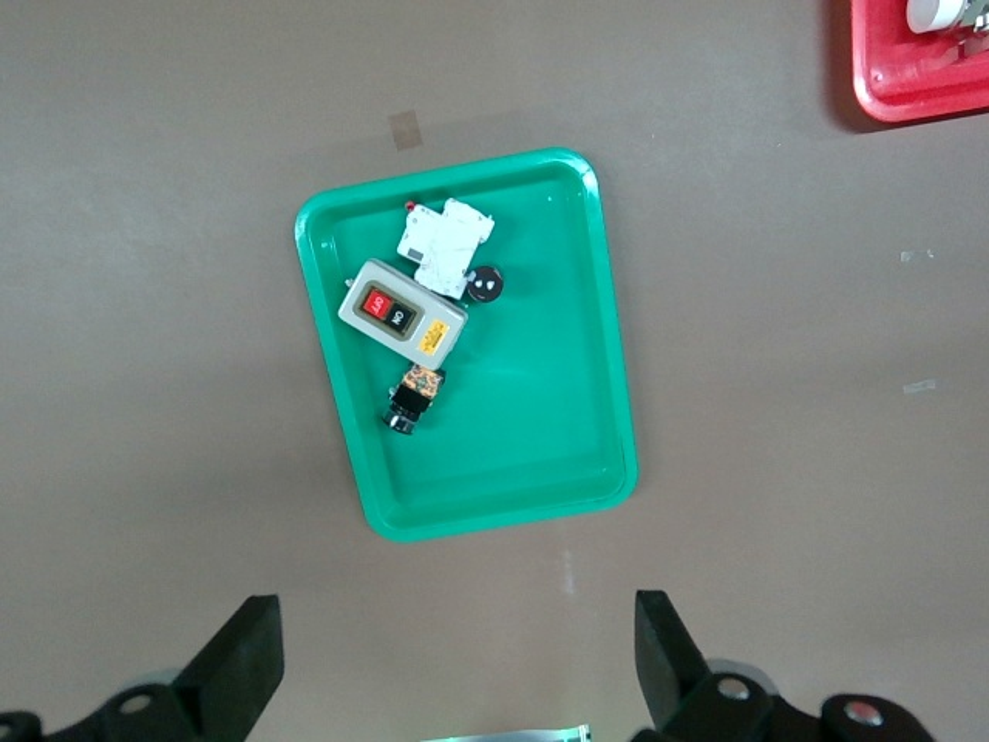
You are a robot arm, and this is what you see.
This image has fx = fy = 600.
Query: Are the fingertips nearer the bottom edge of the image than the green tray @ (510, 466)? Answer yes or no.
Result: yes
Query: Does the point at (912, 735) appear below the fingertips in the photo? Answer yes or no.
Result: yes
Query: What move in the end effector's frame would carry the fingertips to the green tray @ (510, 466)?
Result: right by 0.8 in, down by 2.4 in, forward by 16.6 in
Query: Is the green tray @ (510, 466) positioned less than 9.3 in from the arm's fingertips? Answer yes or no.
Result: no
